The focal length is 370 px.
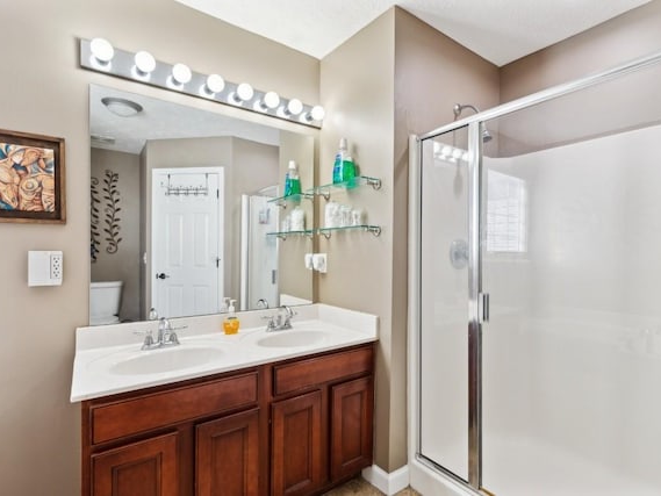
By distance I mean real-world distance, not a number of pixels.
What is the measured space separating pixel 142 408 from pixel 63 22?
5.57 feet

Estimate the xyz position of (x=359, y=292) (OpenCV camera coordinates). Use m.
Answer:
(0.17, 0.26, 2.14)

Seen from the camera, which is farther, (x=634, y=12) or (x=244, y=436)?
(x=634, y=12)

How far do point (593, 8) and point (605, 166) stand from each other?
0.96 meters

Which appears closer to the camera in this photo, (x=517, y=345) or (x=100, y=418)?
(x=100, y=418)

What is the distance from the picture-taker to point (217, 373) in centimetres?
148

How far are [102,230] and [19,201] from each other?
0.32 metres

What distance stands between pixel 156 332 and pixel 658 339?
2.24 metres

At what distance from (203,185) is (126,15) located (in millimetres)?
874

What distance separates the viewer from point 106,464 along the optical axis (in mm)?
1266

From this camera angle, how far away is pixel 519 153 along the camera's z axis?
1816 mm

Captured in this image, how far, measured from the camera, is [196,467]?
1.44m

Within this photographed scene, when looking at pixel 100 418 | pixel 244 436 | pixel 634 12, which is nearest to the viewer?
pixel 100 418

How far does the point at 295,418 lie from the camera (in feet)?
5.59

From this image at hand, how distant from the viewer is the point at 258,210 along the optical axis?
89.2 inches

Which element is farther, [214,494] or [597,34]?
[597,34]

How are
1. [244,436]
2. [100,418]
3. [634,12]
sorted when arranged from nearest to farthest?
[100,418]
[244,436]
[634,12]

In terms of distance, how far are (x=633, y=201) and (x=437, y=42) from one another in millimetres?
1360

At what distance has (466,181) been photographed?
1804mm

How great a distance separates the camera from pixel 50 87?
5.42 ft

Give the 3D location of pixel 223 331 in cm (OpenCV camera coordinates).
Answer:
(-59, 46, 205)

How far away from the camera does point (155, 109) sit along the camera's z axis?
1929 mm

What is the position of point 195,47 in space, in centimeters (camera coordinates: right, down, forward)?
(-73, -109, 203)
